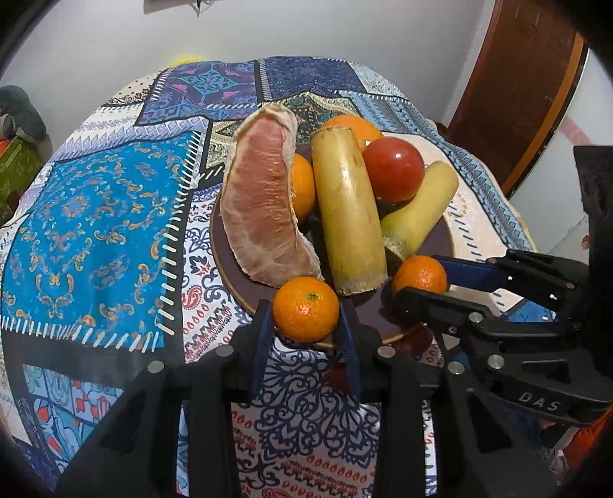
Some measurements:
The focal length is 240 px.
1. Give me the range from the camera to the spot at 445,212. Report lengths in meters.
0.223 m.
2. how far away is the spot at 508,266 from the camera in this shot
Report lengths in meters.
0.109 m.
3. Which object lies further away from the lens, the spot at 496,314 or the spot at 346,303?
The spot at 496,314.
4. Guess how far the spot at 381,265 is from the lens. Report lengths in meters.
0.130 m.
5. Estimate, in the real 3D scene, the distance from the spot at 445,212 to the spot at 356,268. Report lengths in meters.
0.165 m.
6. Compute the depth of the spot at 356,268 in camera coordinates. Report lengths in meters.
0.127 m.
